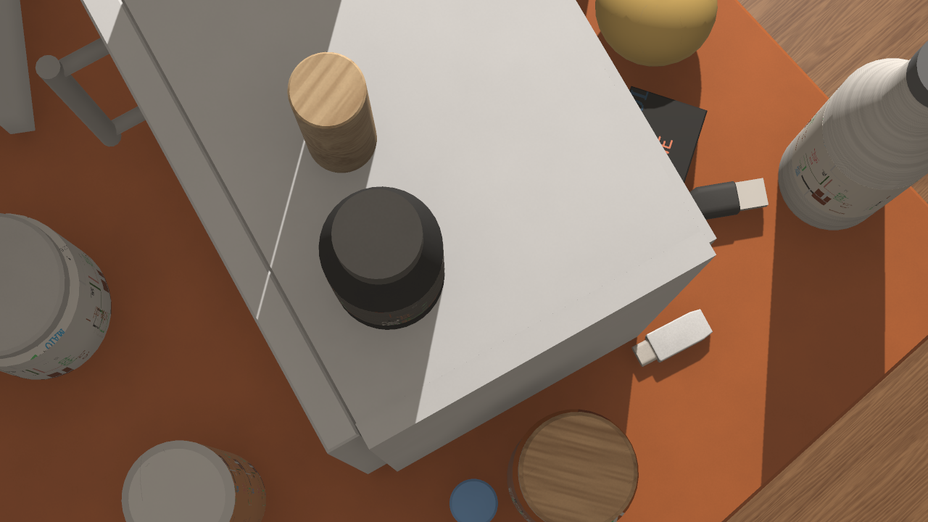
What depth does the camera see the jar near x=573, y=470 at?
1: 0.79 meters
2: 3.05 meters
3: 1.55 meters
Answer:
1
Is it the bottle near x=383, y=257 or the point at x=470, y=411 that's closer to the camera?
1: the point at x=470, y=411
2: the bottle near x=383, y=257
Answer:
2
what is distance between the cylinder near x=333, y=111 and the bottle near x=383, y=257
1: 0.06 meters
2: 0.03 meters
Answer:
1
